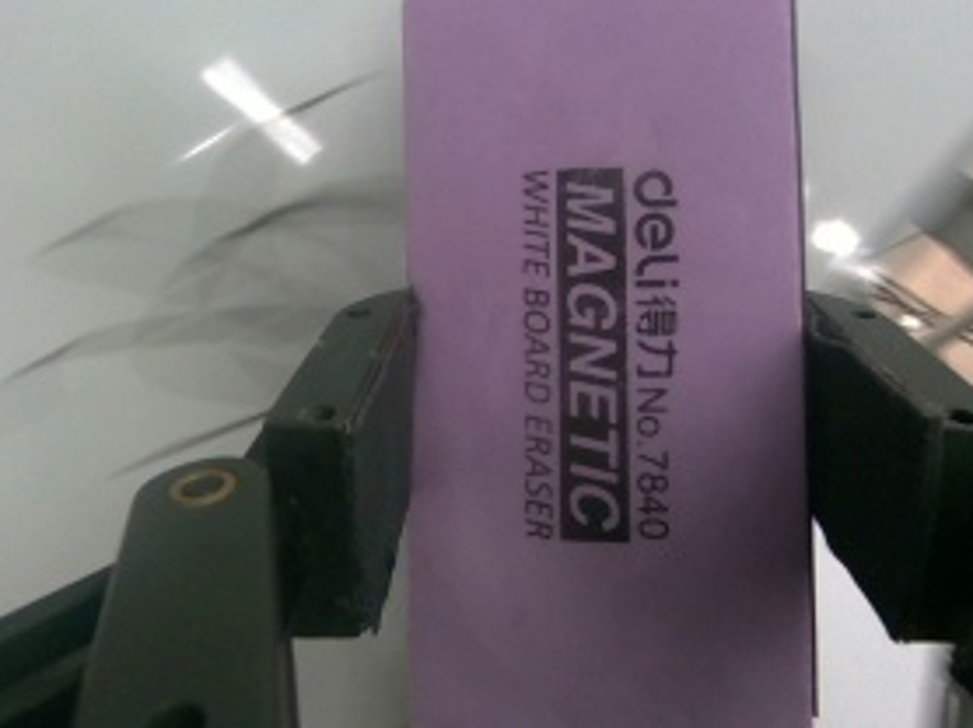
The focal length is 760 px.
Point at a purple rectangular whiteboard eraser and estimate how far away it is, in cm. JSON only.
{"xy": [610, 519], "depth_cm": 8.8}
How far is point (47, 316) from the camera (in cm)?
13.4
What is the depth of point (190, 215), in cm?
13.2
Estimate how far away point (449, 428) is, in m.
0.092
